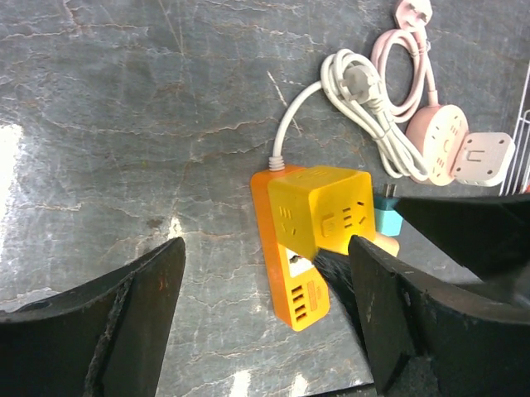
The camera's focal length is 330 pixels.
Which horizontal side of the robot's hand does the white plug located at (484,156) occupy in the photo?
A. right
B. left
A
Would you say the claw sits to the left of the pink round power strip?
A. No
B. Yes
B
